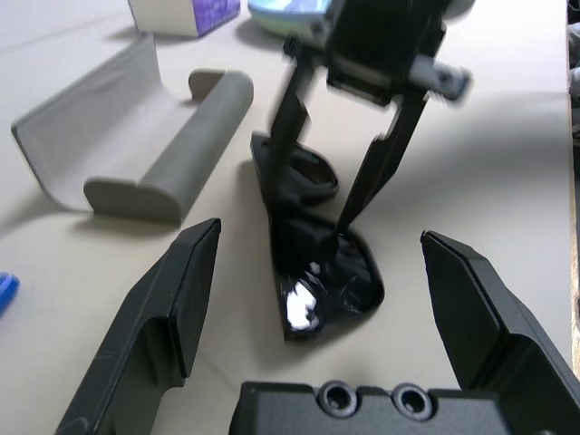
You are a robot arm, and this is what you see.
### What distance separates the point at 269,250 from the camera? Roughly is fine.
Around 7 inches.

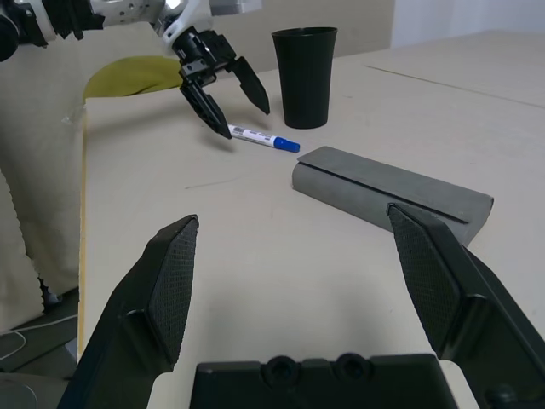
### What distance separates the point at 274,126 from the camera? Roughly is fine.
Around 17 inches.

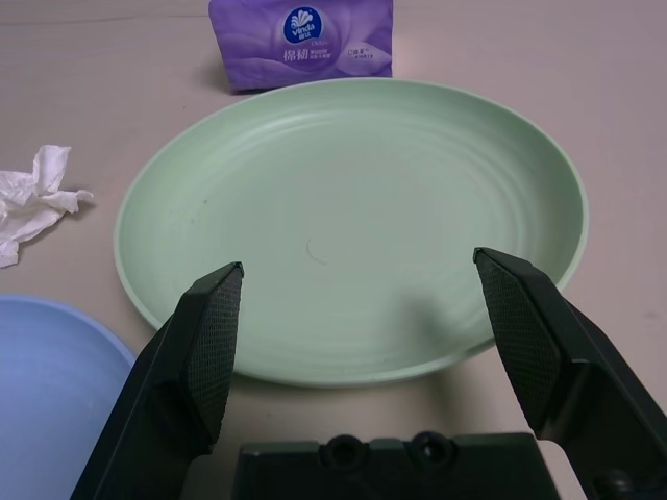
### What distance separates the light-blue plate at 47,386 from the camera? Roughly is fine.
Around 6 inches.

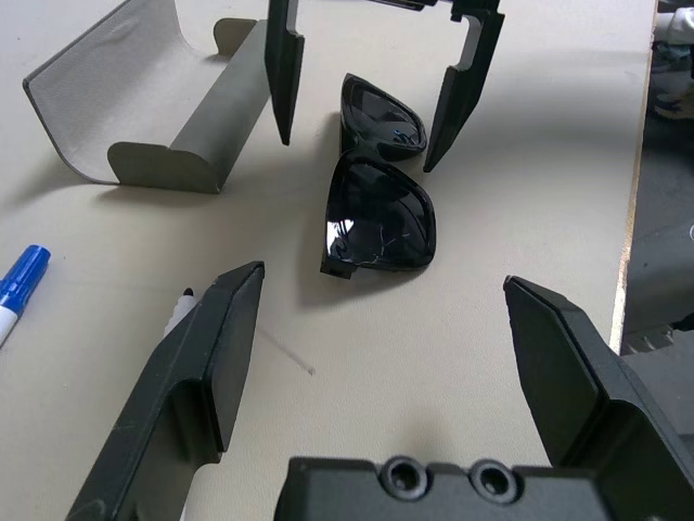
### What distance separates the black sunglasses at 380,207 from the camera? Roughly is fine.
Around 8 inches.

